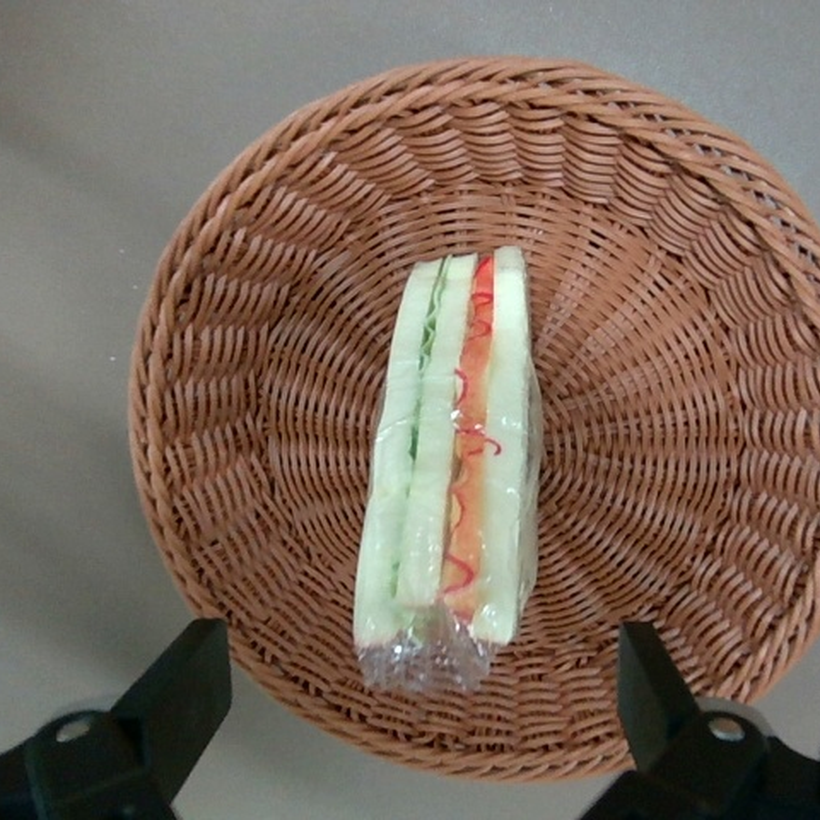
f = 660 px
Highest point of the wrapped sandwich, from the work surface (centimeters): 13.3
